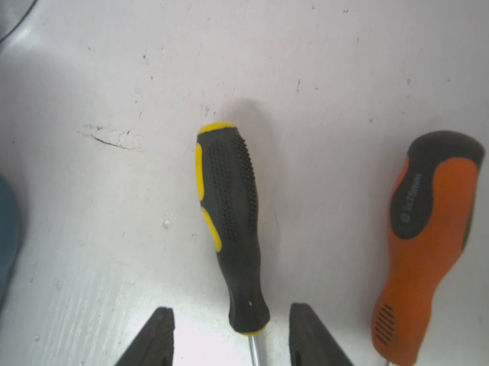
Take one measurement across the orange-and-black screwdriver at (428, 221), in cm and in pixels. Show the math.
Real size ≈ 8.7 cm
Edge pixels: (400, 365), (446, 130)
Size in pixels = sqrt((446 - 400)^2 + (365 - 130)^2) = 239 px
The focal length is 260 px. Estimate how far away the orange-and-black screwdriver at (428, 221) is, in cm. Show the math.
Distance from the camera = focal length * real size / size in pixels = 260 * 8.7 / 239 = 9.5 cm
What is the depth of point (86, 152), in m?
0.146
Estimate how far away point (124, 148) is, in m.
0.142
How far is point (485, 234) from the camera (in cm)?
11.0
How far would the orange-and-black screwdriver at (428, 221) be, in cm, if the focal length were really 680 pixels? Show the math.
Distance from the camera = focal length * real size / size in pixels = 680 * 8.7 / 239 = 24.8 cm
